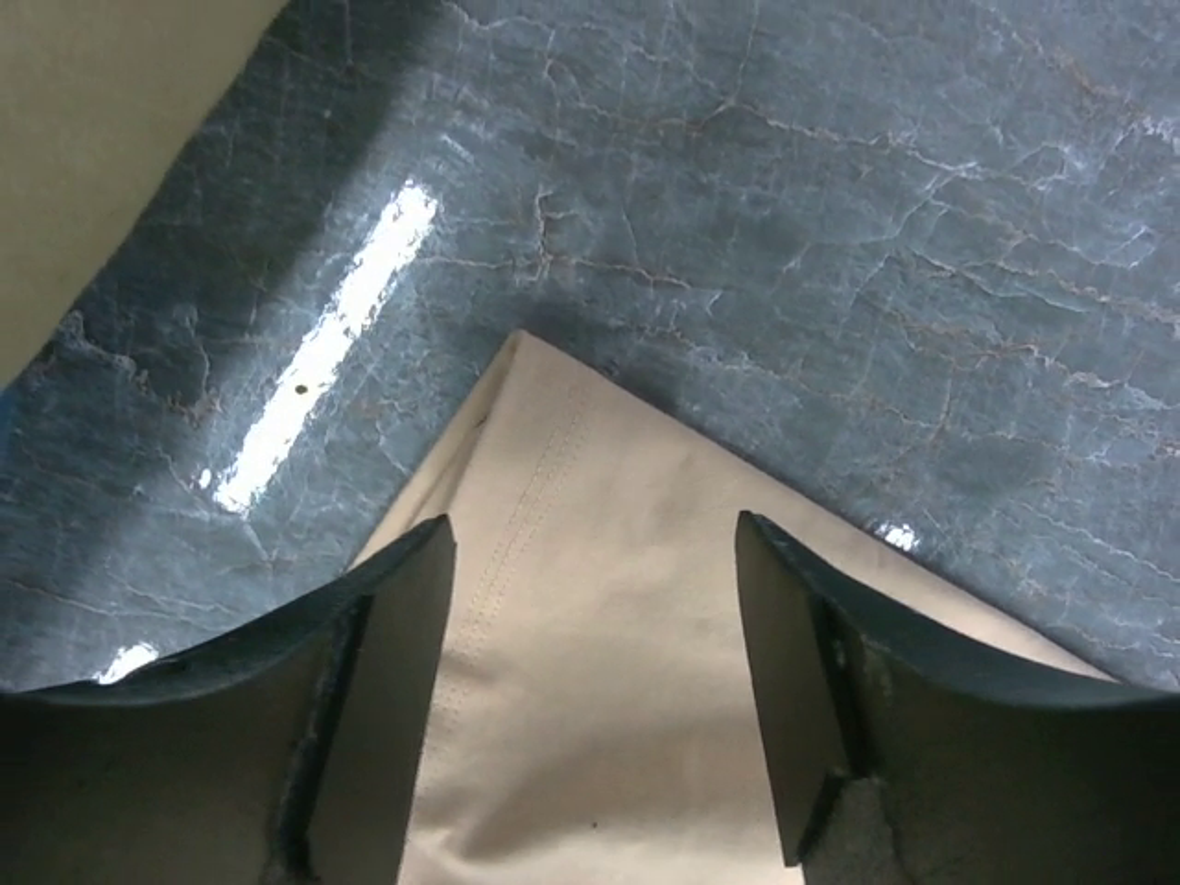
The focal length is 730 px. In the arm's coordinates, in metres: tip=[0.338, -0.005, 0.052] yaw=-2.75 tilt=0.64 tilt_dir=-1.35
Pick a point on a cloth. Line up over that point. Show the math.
Cloth: pixel (592, 756)
Where the gripper would land: (574, 478)
Gap right in the image: about 0.004 m
Gap up in the image: about -0.086 m
Image right, in the arm's axes = (cos(yaw), sin(yaw)) = (cos(-2.75), sin(-2.75)) = (-0.924, -0.382)
Image up, in the arm's axes = (-sin(yaw), cos(yaw)) = (0.382, -0.924)
Move = gap right * image right + gap up * image up = 0.004 * (-0.924, -0.382) + (-0.086) * (0.382, -0.924) = (-0.037, 0.078) m
New position = tip + move = (0.338, -0.005) + (-0.037, 0.078) = (0.301, 0.073) m
Distance to move = sqrt((-0.037)^2 + 0.078^2) = 0.086 m
Lined up already (within 0.02 m)? 0.086 >= 0.02, so no
